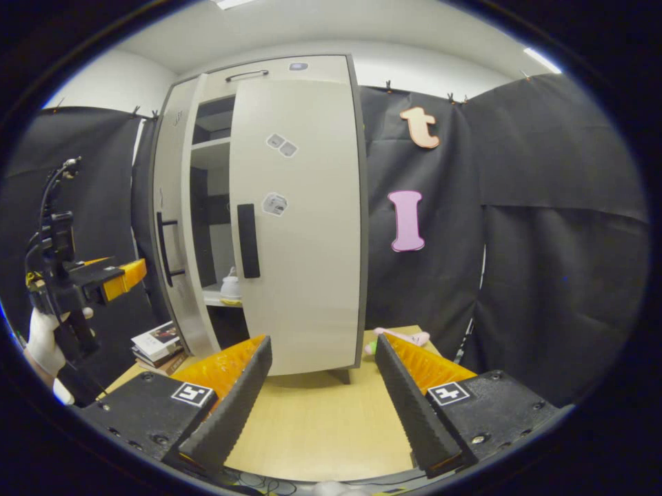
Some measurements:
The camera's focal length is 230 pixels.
[request] how far point (391, 144) from point (425, 284)
[A] 1280 mm
[B] 804 mm
[reply] [B] 804 mm
[request] Can you estimate how far point (318, 320) is from point (463, 271)?
[A] 543 mm
[B] 907 mm
[reply] [B] 907 mm
[request] What's the camera's distance to point (391, 144)?
[A] 586 mm
[B] 926 mm
[reply] [B] 926 mm
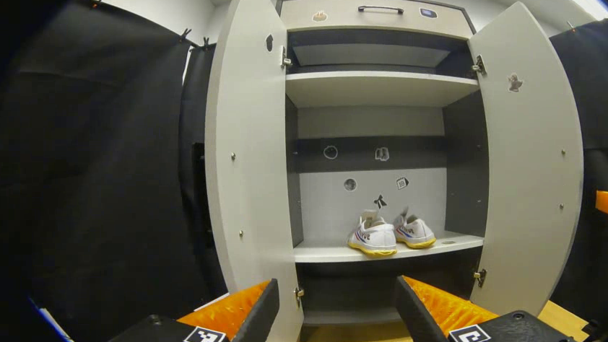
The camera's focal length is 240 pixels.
[request] how far point (487, 213) from point (362, 302)
[A] 413 mm
[B] 821 mm
[reply] [A] 413 mm
[request] Can you estimate how far point (286, 47) is from point (202, 322)?
[A] 971 mm
[B] 600 mm
[reply] [B] 600 mm
[request] What's the camera's distance to point (177, 322)?
[A] 34 mm
[B] 156 mm
[C] 73 mm
[reply] [C] 73 mm
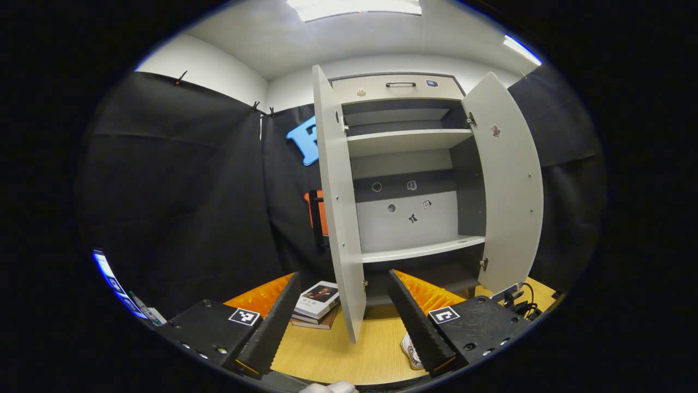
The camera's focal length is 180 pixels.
[request] how far point (414, 89) from point (241, 120)
[A] 1009 mm
[B] 466 mm
[reply] [A] 1009 mm
[request] Can you estimate how far point (314, 157) is from point (257, 183)?
[A] 415 mm
[B] 211 mm
[reply] [A] 415 mm
[request] What's the camera's distance to point (241, 181)?
[A] 1431 mm
[B] 2335 mm
[C] 877 mm
[reply] [C] 877 mm
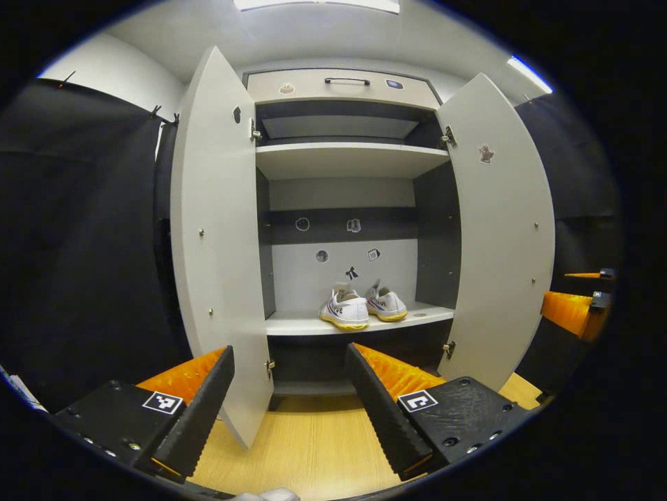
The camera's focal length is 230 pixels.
[request] how far point (306, 272) from point (203, 120)
[A] 278 mm
[B] 592 mm
[C] 130 mm
[reply] [B] 592 mm
[request] Can you estimate how far point (252, 156) is from point (162, 352)?
[A] 521 mm
[B] 1022 mm
[C] 265 mm
[reply] [B] 1022 mm
[request] What's the camera's distance to point (162, 352)?
[A] 1080 mm
[B] 1672 mm
[C] 698 mm
[D] 2588 mm
[reply] [C] 698 mm
